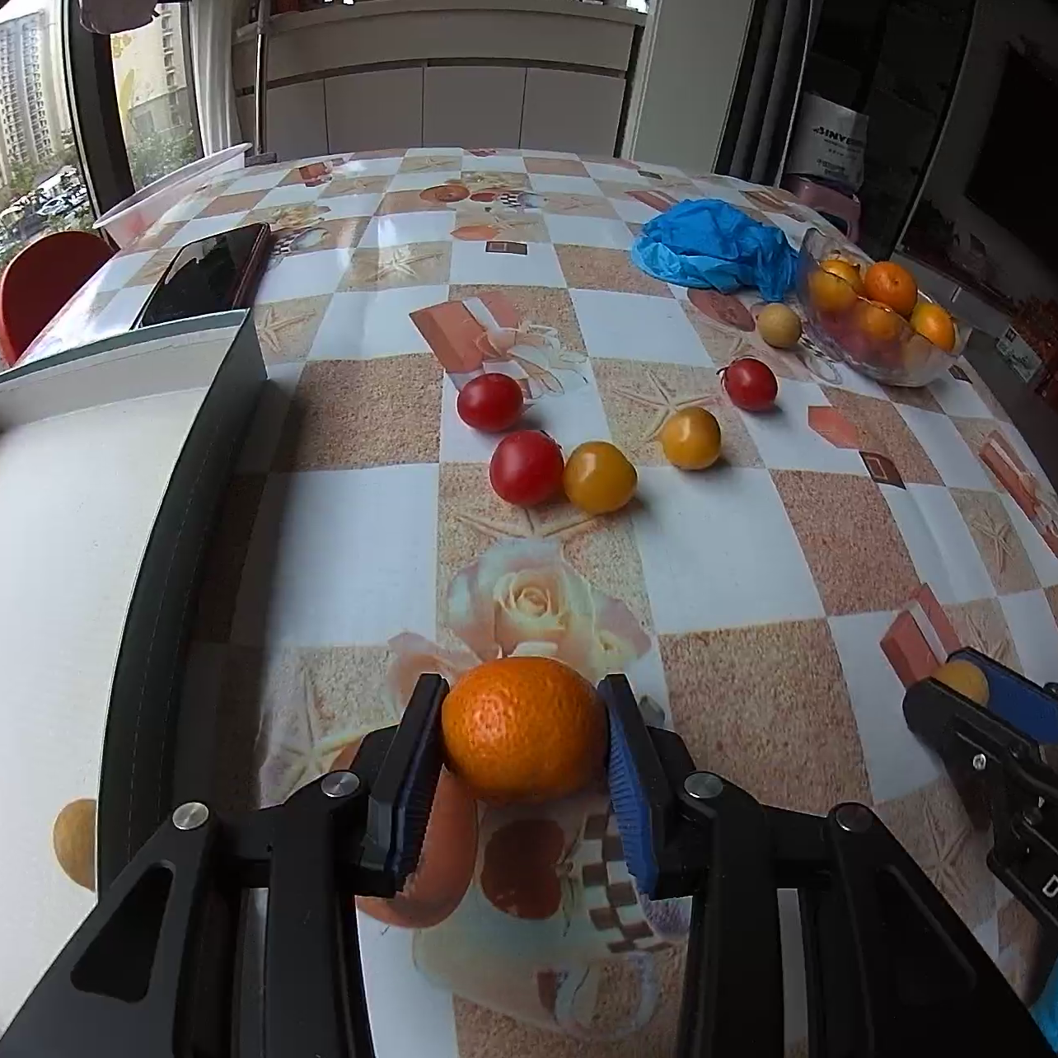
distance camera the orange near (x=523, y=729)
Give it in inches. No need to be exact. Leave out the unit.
4
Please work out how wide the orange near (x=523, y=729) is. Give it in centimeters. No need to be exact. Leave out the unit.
3
